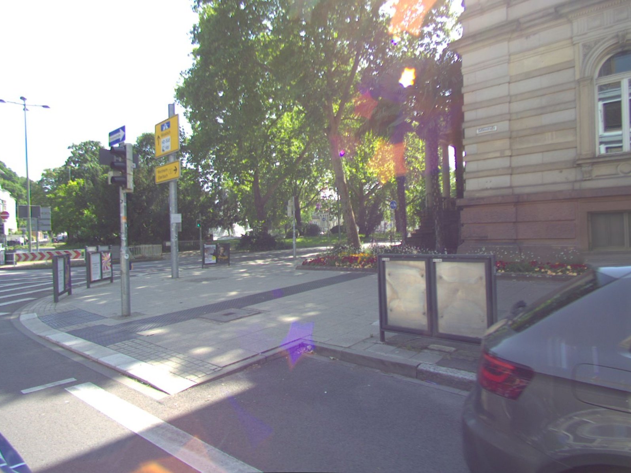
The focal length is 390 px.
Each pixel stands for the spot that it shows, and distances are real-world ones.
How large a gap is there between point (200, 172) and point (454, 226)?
27.3m

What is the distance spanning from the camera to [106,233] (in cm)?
3582

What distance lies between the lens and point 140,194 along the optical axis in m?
35.0

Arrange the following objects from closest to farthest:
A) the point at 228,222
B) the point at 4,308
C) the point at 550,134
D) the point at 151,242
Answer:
the point at 4,308, the point at 550,134, the point at 151,242, the point at 228,222

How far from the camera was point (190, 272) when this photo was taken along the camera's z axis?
17.0 m

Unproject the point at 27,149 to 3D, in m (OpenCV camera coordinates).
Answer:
(-23.01, -6.76, 30.38)

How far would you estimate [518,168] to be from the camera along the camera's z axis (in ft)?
36.5

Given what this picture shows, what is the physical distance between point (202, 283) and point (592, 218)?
35.2 ft

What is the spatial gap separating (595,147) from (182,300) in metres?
10.7

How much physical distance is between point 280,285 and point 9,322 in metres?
6.07

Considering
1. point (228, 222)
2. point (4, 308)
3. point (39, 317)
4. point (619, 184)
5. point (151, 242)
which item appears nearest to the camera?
point (39, 317)

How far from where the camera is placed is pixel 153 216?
3468 cm

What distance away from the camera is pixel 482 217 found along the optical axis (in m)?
11.5

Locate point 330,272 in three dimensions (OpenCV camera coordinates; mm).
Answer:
(473, 1188, 13196)

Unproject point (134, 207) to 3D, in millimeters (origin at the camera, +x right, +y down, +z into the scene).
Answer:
(-16471, -2581, 34943)

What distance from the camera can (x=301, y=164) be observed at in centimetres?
4348

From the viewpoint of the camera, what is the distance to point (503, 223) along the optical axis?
37.0 ft

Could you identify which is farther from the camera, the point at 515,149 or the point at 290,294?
the point at 515,149

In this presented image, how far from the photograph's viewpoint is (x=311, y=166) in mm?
42040

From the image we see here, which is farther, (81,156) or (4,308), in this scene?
(81,156)

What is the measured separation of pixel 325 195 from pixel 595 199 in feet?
211

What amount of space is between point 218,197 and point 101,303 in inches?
1337

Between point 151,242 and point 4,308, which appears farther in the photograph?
point 151,242
